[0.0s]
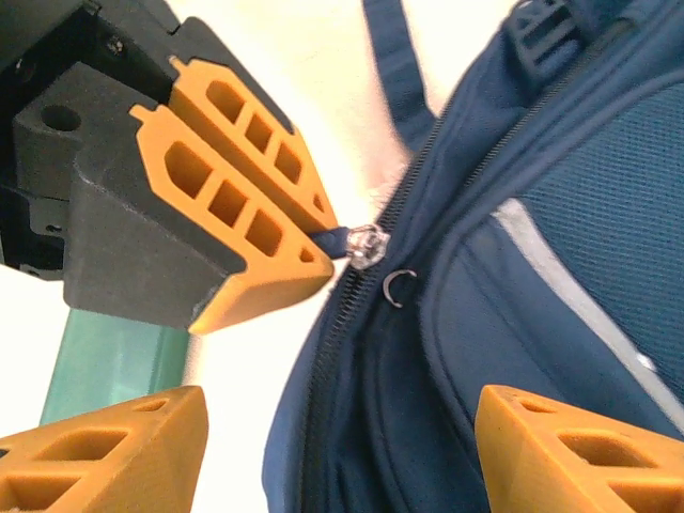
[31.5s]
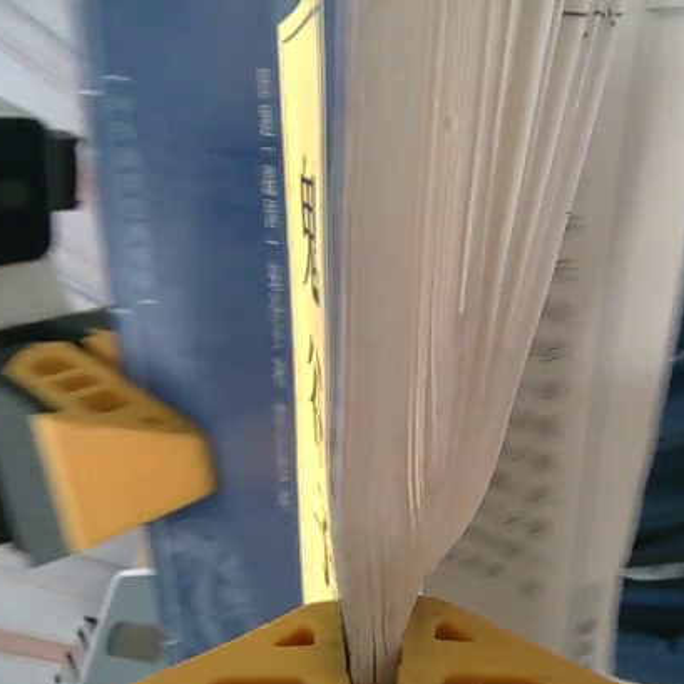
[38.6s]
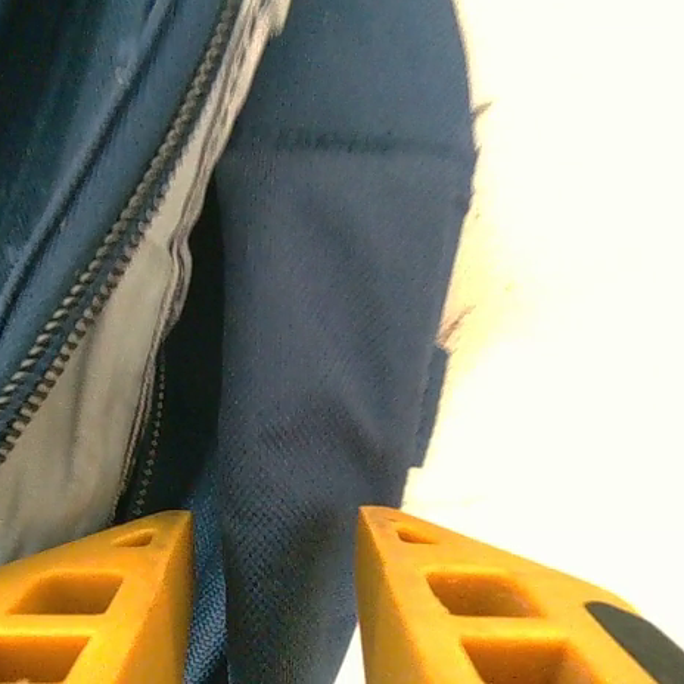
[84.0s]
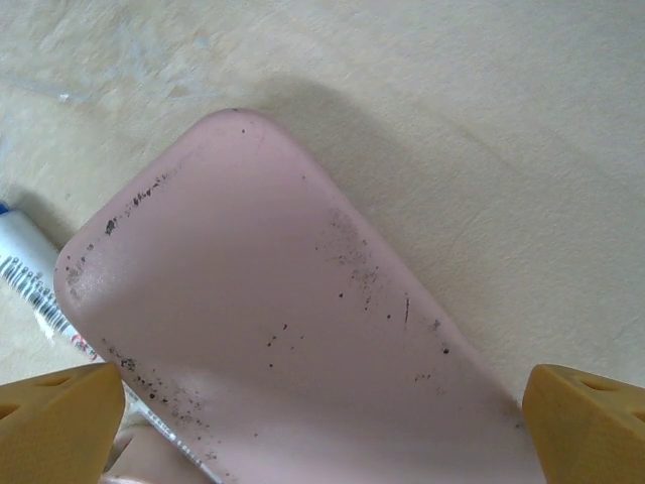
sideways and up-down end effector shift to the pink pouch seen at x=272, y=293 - 0.012 meters to the left, then 0.021 meters up
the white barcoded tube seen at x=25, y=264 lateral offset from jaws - 0.084 meters to the left
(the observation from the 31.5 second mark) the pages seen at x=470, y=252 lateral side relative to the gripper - right
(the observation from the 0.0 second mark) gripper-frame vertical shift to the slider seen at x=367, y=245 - 0.022 meters up
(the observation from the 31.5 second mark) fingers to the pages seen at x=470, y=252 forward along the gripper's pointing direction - 0.006 meters
